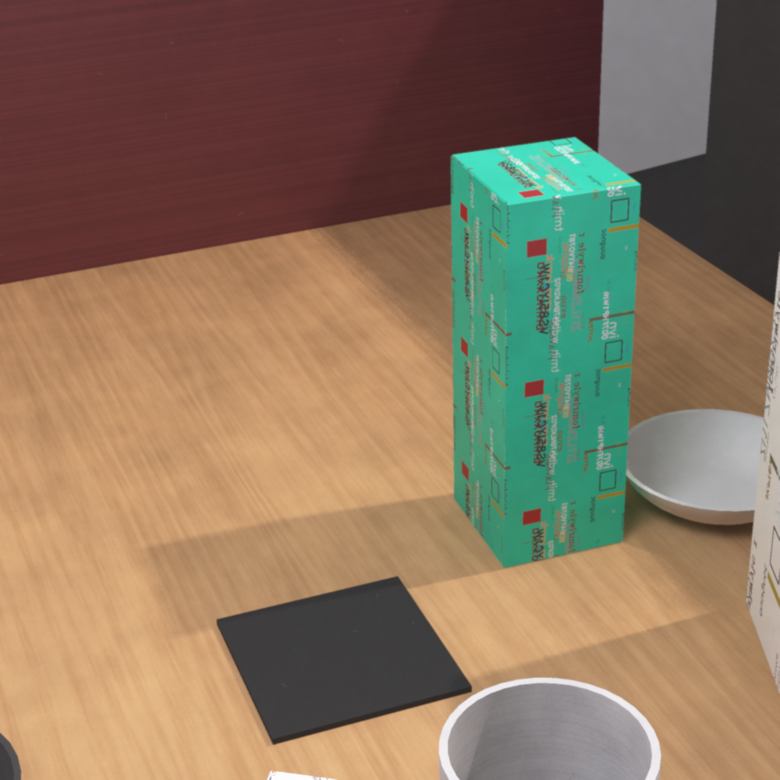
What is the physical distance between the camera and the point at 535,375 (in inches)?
30.43

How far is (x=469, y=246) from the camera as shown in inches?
30.89

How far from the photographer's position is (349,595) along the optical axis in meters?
0.798

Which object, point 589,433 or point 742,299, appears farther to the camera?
point 742,299

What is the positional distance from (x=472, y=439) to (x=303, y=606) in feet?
0.418

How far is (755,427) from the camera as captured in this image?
90.3 cm

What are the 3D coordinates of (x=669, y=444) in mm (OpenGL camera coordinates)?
(162, -31, -906)

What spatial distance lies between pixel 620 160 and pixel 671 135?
17.0 centimetres

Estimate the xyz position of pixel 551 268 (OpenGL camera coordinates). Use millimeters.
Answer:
(77, 58, -748)

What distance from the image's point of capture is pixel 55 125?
1128mm

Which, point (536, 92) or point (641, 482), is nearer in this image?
point (641, 482)

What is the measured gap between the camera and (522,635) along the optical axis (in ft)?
2.528

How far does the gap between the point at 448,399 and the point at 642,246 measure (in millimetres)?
283

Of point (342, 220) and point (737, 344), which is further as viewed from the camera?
point (342, 220)

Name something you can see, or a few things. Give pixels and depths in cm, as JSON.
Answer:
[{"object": "bowl", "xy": [698, 464], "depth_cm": 90.1}]

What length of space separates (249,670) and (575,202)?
270 millimetres

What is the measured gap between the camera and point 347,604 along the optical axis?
79.1 centimetres

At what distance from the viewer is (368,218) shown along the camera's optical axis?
4.127 ft
